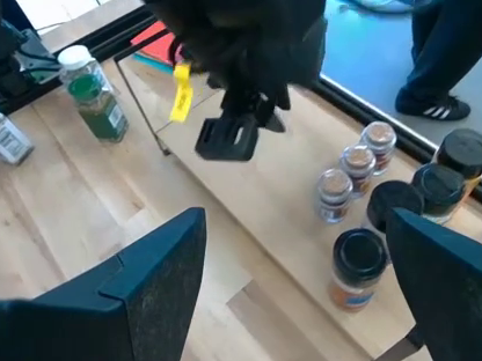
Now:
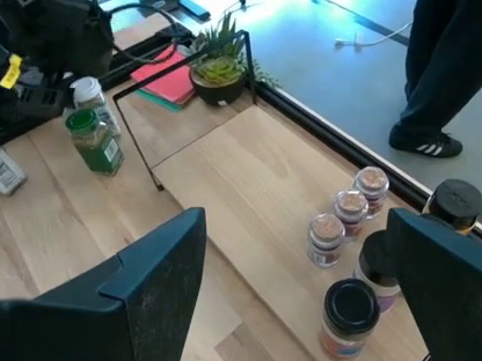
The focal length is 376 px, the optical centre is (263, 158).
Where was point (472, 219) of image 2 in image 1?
[480, 168]
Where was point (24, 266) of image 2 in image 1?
[37, 232]
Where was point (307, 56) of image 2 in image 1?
hidden
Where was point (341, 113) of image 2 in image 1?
[346, 79]
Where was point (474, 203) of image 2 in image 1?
out of view
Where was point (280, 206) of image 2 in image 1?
[287, 165]
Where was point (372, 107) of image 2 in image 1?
[378, 71]
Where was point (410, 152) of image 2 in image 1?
[417, 116]
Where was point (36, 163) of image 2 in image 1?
[41, 131]
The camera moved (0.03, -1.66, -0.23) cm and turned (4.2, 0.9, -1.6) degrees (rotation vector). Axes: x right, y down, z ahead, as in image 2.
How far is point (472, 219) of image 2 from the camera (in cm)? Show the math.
In image 1: (480, 168)
Lens distortion: small
With the camera's turn undone = (480, 168) rotated by (-4.2, -0.9, 1.6) degrees = (473, 201)
Shift in y = 201 - 219 = -18 px
Pixels from centre = 201 - 158 = 43 px
Depth = (focal length * move down - pixels from centre * move ahead) / shift = (376 * (-1.66) - 43 * (-0.23)) / (-18) = (-624.16 - (-9.89)) / (-18) = -614.27 / (-18) = 34.1 cm
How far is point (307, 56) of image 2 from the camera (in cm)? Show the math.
In image 1: hidden, so can't triangulate
Depth: about 211.5 cm
